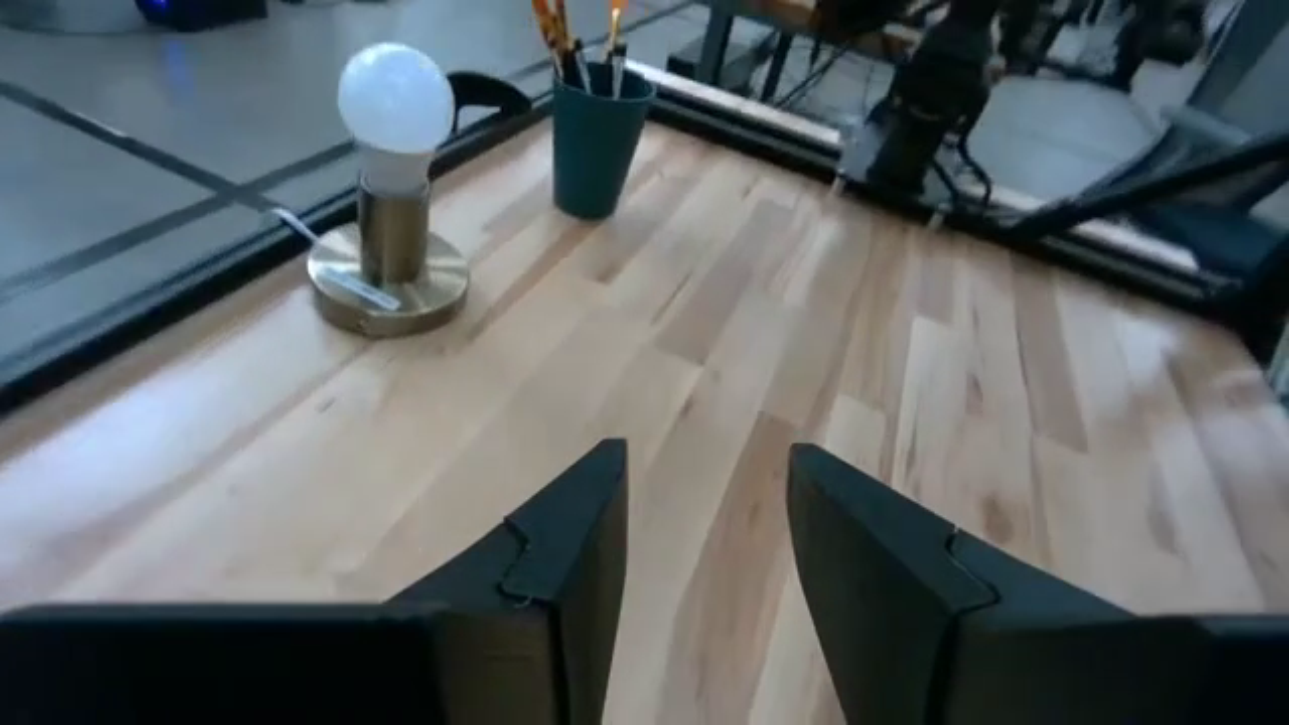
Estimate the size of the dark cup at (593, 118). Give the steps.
Real size ≈ 12.0 cm
Edges: (563, 209), (611, 68)
Size in the image = √((611 − 563)² + (209 − 68)²) = 149 px
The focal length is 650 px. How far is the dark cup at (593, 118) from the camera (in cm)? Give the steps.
Distance from the camera = focal length × real size ÷ size in the image = 650 × 12.0 ÷ 149 = 52.3 cm
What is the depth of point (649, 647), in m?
0.28
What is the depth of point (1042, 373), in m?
0.51
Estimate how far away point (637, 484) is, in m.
0.35
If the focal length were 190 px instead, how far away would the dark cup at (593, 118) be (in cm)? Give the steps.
Distance from the camera = focal length × real size ÷ size in the image = 190 × 12.0 ÷ 149 = 15.3 cm
